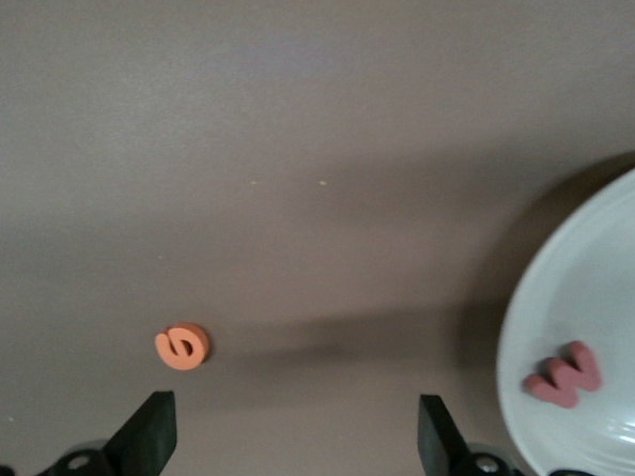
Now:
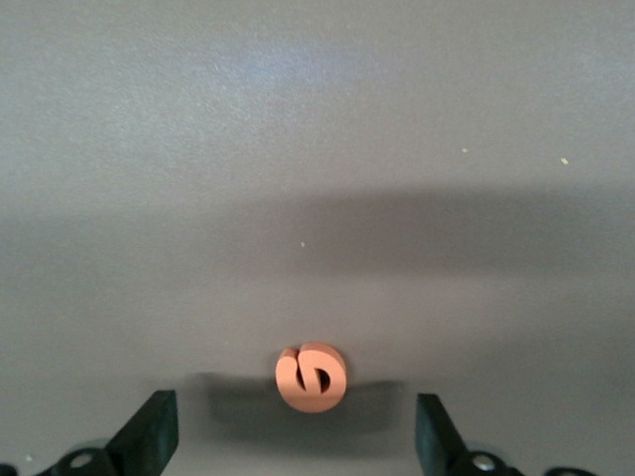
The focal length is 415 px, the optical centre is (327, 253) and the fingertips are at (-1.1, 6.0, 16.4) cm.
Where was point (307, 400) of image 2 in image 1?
[180, 361]
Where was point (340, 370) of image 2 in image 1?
[198, 340]
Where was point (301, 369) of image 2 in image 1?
[172, 341]
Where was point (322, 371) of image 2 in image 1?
[186, 342]
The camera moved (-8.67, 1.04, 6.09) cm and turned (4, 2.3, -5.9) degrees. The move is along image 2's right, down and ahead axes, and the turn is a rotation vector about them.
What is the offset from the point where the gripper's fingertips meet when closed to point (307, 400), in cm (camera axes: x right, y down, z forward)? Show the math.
Match in image 1: (180, 361)
Lens distortion: small
Without the rotation = (180, 361) rotated by (-4, -2.3, 5.9) degrees = (146, 377)
Shift in x = 146 - 307 = -161 px
Pixels from centre = 146 - 327 = -181 px
Depth = (focal length × move right - pixels from centre × move ahead) / shift = (415 × (-8.67) - (-181) × 6.09) / (-161) = (-3598.05 - (-1102.29)) / (-161) = -2495.76 / (-161) = 15.5 cm
Right of the camera = (x - centre x) × depth / focal length = (307 - 327) × 15.5 / 415 = -0.7 cm
Down from the camera = (y - centre y) × depth / focal length = (400 - 253) × 15.5 / 415 = 5.5 cm
Offset = (right, down, depth) - fingertips = (-0.7, 5.5, 15.5) - (-1.1, 6.0, 16.4) = (0.4, -0.5, -0.9) cm
Would the fingertips close on that exact spot? yes
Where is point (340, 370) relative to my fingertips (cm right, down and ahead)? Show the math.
Match in image 1: (198, 340)
Lens distortion: small
Without the rotation = (198, 340) rotated by (-4, -2.3, 5.9) degrees = (167, 357)
Shift in x = 167 - 340 = -173 px
Pixels from centre = 167 - 327 = -160 px
Depth = (focal length × move right - pixels from centre × move ahead) / shift = (415 × (-8.67) - (-160) × 6.09) / (-173) = (-3598.05 - (-974.4)) / (-173) = -2623.65 / (-173) = 15.2 cm
Right of the camera = (x - centre x) × depth / focal length = (340 - 327) × 15.2 / 415 = 0.5 cm
Down from the camera = (y - centre y) × depth / focal length = (370 - 253) × 15.2 / 415 = 4.3 cm
Offset = (right, down, depth) - fingertips = (0.5, 4.3, 15.2) - (-1.1, 6.0, 16.4) = (1.6, -1.7, -1.2) cm
Would the fingertips close on that exact spot? maybe
